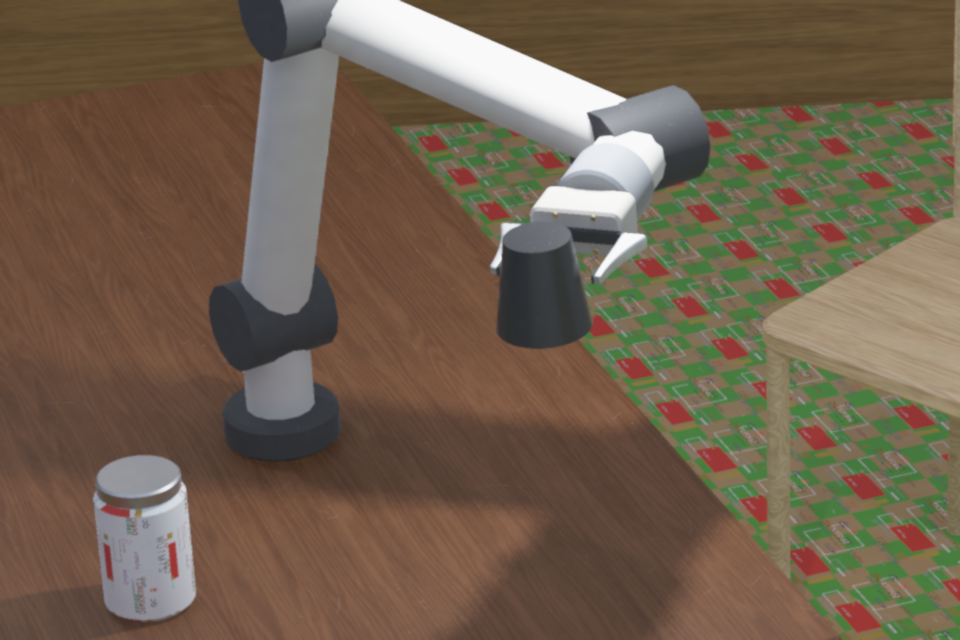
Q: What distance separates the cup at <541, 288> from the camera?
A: approximately 2.7m
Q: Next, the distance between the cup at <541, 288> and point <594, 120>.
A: approximately 0.3m
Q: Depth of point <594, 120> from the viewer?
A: approximately 2.9m
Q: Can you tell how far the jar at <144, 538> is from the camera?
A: approximately 3.0m
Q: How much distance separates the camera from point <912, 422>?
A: approximately 4.8m
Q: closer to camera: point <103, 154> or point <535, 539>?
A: point <535, 539>
